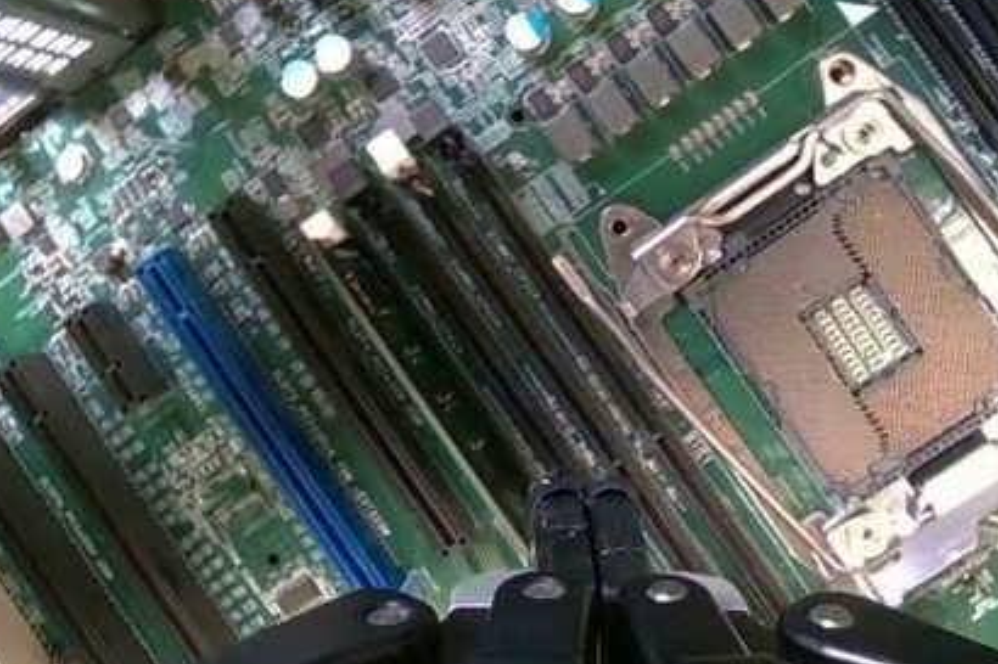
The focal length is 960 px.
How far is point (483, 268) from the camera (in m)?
0.204
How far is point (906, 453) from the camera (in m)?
0.199
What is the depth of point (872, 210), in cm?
19.9
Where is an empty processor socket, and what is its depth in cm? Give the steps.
Position in the image: (865, 324)
Opposite edges: (782, 225), (945, 446)
Apparent span = √((945 - 782)² + (446 - 225)²) = 275 px
Actual span ≈ 5.7 cm
Depth = focal length × actual span / apparent span = 960 × 5.7 / 275 = 19.9 cm
